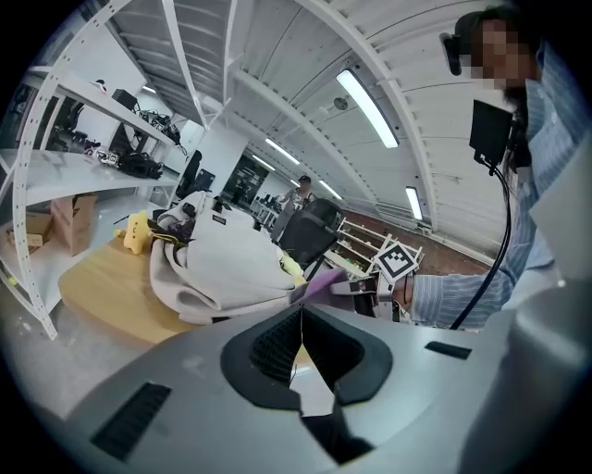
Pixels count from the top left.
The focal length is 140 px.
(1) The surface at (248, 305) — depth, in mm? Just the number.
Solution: 220
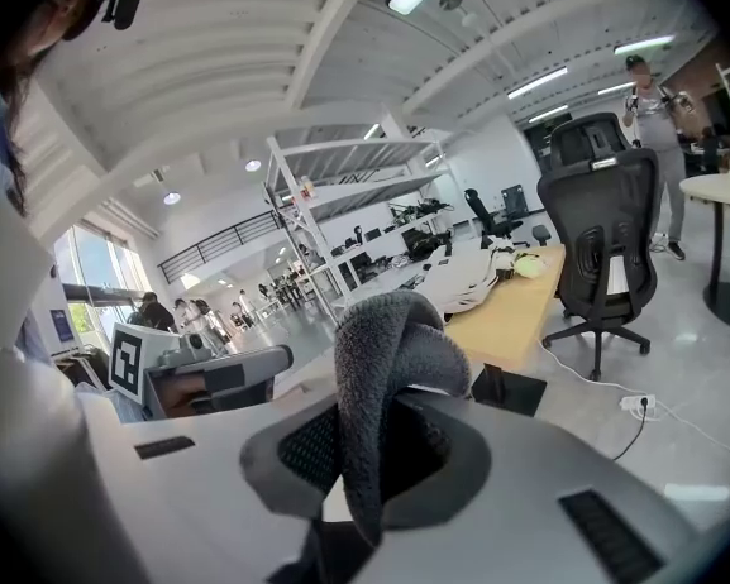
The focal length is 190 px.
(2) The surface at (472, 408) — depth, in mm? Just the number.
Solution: 65
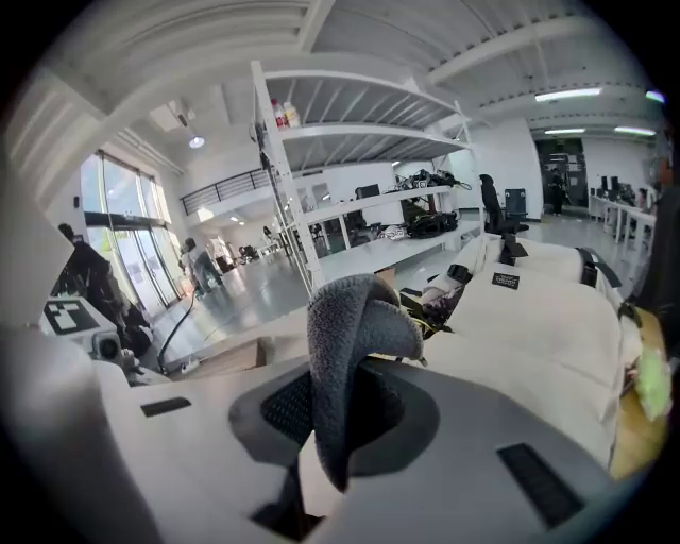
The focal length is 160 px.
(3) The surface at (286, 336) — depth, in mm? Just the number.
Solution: 1471
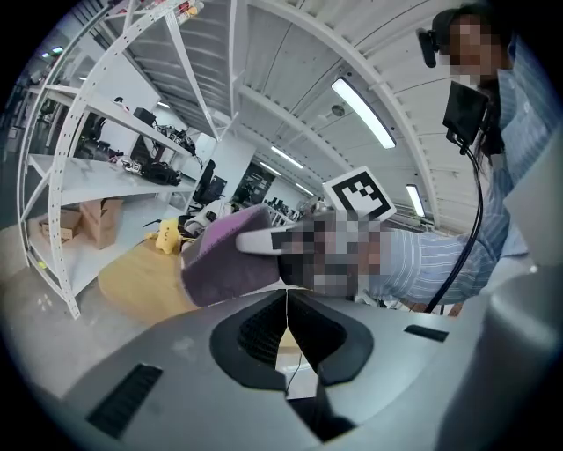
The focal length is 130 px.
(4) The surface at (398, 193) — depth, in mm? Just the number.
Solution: 2932
